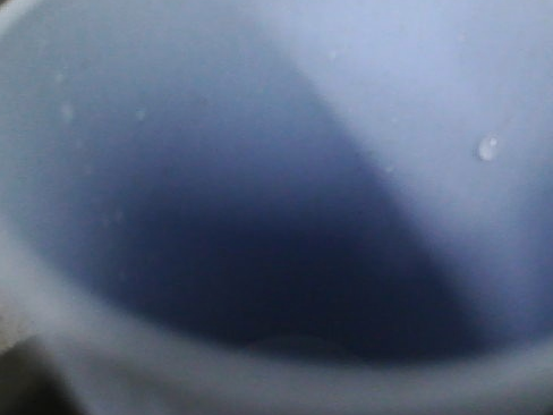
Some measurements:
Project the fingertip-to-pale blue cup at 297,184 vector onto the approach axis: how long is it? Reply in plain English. Roughly 0.7 centimetres.
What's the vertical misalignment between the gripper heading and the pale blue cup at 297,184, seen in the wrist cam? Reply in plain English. Looks like 2.5 centimetres up.
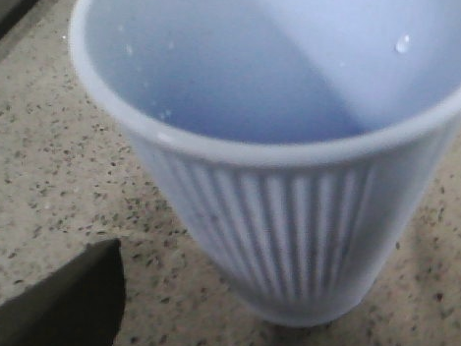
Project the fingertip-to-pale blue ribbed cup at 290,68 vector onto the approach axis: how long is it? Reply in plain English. Roughly 4.4 centimetres.
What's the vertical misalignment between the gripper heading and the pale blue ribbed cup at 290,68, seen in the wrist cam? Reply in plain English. Looks like 4.1 centimetres up.
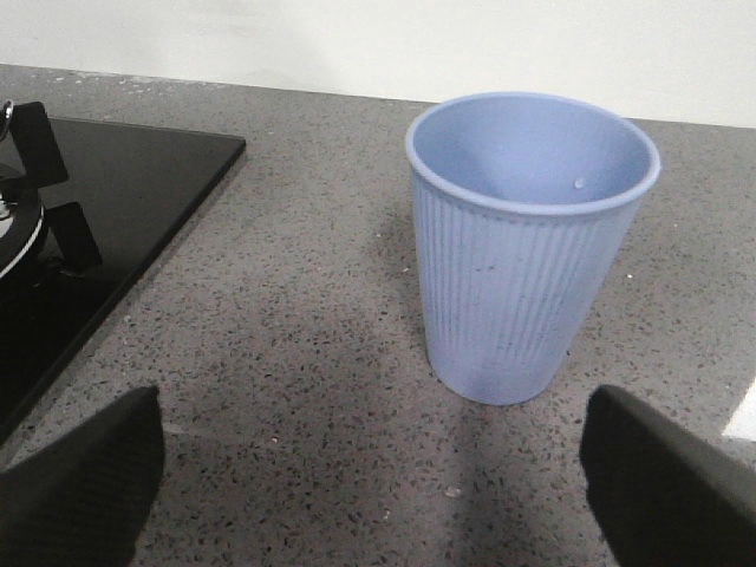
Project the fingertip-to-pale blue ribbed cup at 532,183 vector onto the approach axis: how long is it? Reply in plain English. Roughly 13.5 centimetres.
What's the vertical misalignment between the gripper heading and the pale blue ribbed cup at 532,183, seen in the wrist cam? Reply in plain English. Looks like 2.1 centimetres up.
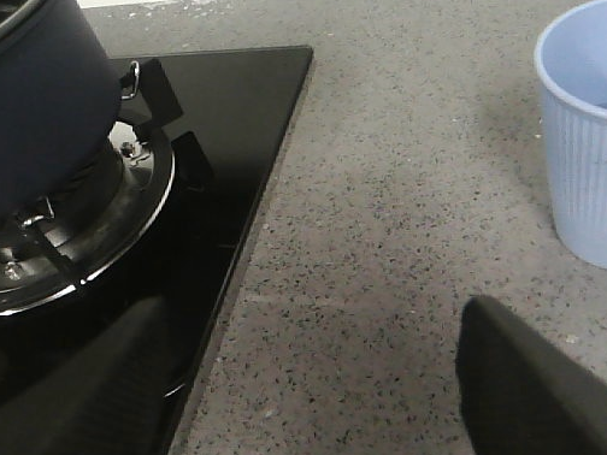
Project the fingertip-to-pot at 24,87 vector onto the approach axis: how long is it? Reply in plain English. Roughly 17.7 centimetres.
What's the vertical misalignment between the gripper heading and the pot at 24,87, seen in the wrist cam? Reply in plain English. Looks like 1.3 centimetres up.
